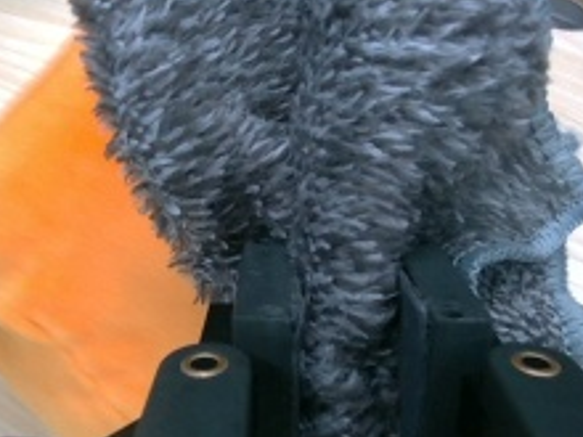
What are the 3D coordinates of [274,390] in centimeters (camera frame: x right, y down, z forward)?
(-0.2, 2.3, 7.5)

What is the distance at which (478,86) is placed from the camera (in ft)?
0.28

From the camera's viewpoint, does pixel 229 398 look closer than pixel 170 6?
Yes

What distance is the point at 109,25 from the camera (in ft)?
0.30

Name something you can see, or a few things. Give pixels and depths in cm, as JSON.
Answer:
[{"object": "grey towel", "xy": [321, 78], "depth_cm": 8.9}]

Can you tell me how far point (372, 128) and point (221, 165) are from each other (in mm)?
24

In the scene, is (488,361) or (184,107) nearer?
(488,361)

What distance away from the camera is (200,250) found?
0.311 feet

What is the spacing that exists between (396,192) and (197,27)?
0.04 m

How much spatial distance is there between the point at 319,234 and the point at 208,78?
1.18 inches

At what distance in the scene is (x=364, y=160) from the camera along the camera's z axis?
0.09 metres

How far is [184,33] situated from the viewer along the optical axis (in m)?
0.09

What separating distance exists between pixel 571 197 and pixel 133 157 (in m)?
0.08

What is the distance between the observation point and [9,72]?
10.73 inches

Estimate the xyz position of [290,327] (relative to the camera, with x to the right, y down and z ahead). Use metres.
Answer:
(0.000, 0.014, 0.074)

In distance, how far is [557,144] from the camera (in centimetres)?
9.8

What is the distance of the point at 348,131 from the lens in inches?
3.41

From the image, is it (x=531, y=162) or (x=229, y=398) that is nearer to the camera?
(x=229, y=398)
